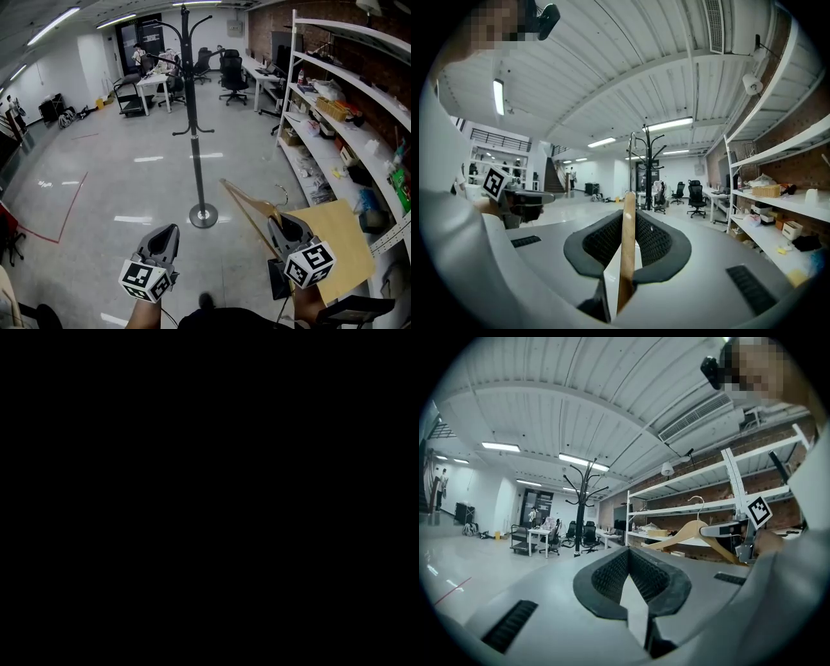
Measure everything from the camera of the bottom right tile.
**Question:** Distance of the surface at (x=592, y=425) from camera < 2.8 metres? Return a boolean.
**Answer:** True

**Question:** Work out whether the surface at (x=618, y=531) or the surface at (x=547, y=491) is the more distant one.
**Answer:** surface at (x=547, y=491)

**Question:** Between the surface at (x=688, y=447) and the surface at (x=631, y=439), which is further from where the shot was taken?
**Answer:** surface at (x=631, y=439)

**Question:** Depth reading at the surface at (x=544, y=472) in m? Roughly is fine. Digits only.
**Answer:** 3.2

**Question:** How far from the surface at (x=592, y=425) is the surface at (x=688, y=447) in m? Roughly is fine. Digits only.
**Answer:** 1.8

